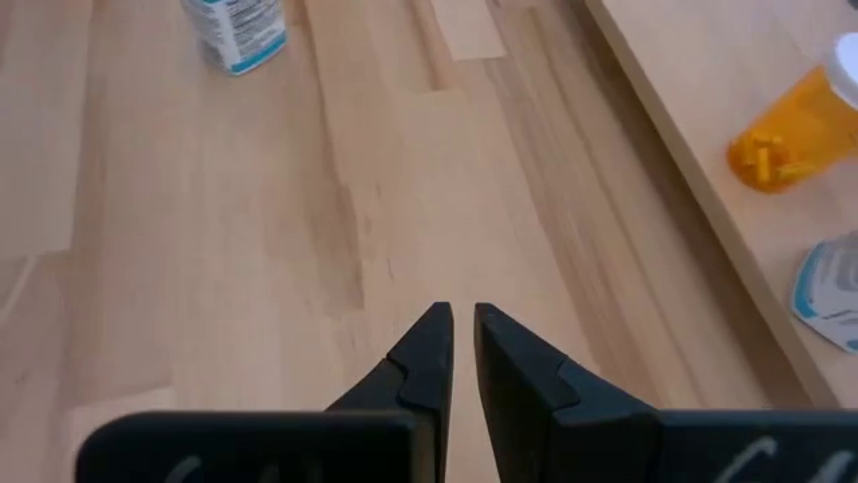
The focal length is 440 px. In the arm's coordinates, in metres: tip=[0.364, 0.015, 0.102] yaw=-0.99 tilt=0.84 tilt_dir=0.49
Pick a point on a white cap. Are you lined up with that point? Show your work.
White cap: at (841, 66)
Spot straight below the gripper: (424, 392)
Offset right in the picture ≈ 0.162 m
Offset up in the picture ≈ 0.114 m
Picture right, in the arm's axes = (cos(yaw), sin(yaw)) = (cos(-0.99), sin(-0.99)) = (0.549, -0.836)
Picture up, in the arm's axes = (-sin(yaw), cos(yaw)) = (0.836, 0.549)
Move = offset right × picture right + offset up × picture up = 0.162 × (0.549, -0.836) + 0.114 × (0.836, 0.549) = (0.184, -0.073) m
Target = tip + move = (0.364, 0.015) + (0.184, -0.073) = (0.548, -0.058) m
Distance to move = √(0.184² + (-0.073)²) = 0.198 m
Lined up (within 0.02 m)? 0.198 ≥ 0.02, so no
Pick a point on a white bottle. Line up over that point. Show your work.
White bottle: at (239, 26)
Spot straight below the gripper: (424, 392)
Offset right in the picture ≈ -0.113 m
Offset up in the picture ≈ 0.194 m
Picture right, in the arm's axes = (cos(yaw), sin(yaw)) = (cos(-0.99), sin(-0.99)) = (0.549, -0.836)
Picture up, in the arm's axes = (-sin(yaw), cos(yaw)) = (0.836, 0.549)
Move = offset right × picture right + offset up × picture up = -0.113 × (0.549, -0.836) + 0.194 × (0.836, 0.549) = (0.100, 0.201) m
Target = tip + move = (0.364, 0.015) + (0.100, 0.201) = (0.464, 0.216) m
Distance to move = √(0.100² + 0.201²) = 0.225 m
Lined up already (within 0.02 m)? 0.225 ≥ 0.02, so no
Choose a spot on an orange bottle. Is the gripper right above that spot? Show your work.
Orange bottle: at (799, 138)
Spot straight below the gripper: (424, 392)
Offset right in the picture ≈ 0.175 m
Offset up in the picture ≈ 0.108 m
Picture right, in the arm's axes = (cos(yaw), sin(yaw)) = (cos(-0.99), sin(-0.99)) = (0.549, -0.836)
Picture up, in the arm's axes = (-sin(yaw), cos(yaw)) = (0.836, 0.549)
Move = offset right × picture right + offset up × picture up = 0.175 × (0.549, -0.836) + 0.108 × (0.836, 0.549) = (0.186, -0.087) m
Target = tip + move = (0.364, 0.015) + (0.186, -0.087) = (0.550, -0.072) m
Distance to move = √(0.186² + (-0.087)²) = 0.205 m
Lined up (within 0.02 m)? 0.205 ≥ 0.02, so no
